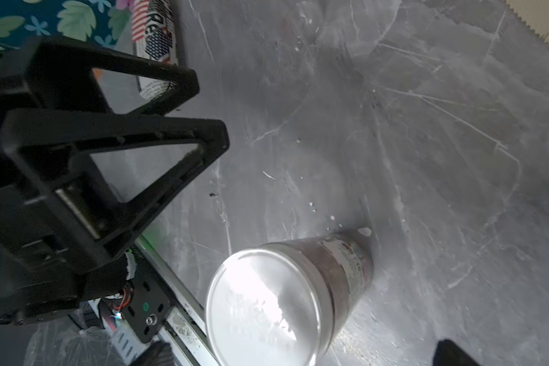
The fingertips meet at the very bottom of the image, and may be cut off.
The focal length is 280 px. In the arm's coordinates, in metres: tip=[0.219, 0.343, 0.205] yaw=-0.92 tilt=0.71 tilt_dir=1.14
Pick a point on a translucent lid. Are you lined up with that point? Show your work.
Translucent lid: at (267, 318)
Going straight down, the gripper lands at: (322, 331)
Offset right in the image ≈ -0.025 m
Offset up in the image ≈ 0.003 m
Image right, in the arm's axes = (cos(yaw), sin(yaw)) = (cos(-0.92), sin(-0.92)) = (0.606, -0.796)
Image up, in the arm's axes = (-sin(yaw), cos(yaw)) = (0.796, 0.606)
Move = offset right × image right + offset up × image up = -0.025 × (0.606, -0.796) + 0.003 × (0.796, 0.606) = (-0.013, 0.022) m
New position = tip + move = (0.219, 0.343) + (-0.013, 0.022) = (0.206, 0.365) m
Length of the move = √((-0.013)² + 0.022²) = 0.026 m
Lined up (within 0.02 m)? 0.026 ≥ 0.02, so no
